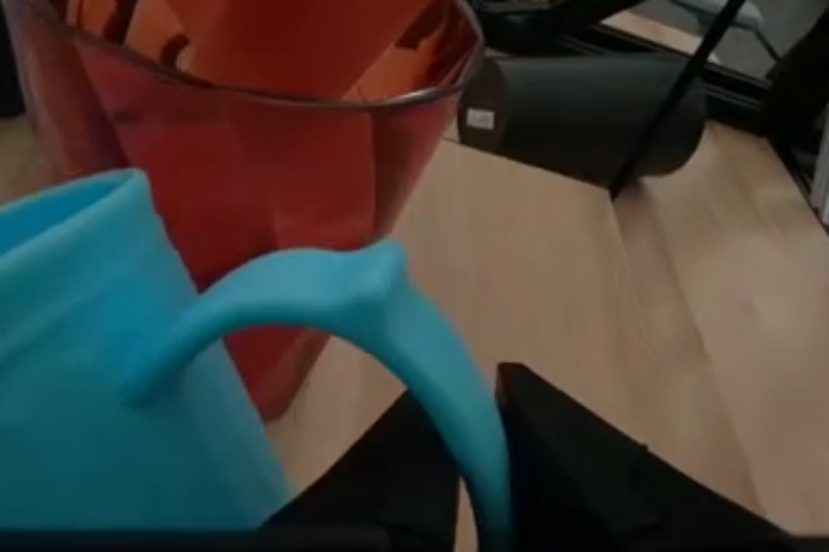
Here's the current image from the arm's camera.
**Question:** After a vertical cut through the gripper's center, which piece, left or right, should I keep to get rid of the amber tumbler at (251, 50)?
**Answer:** right

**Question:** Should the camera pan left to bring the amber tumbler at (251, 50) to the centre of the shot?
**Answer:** yes

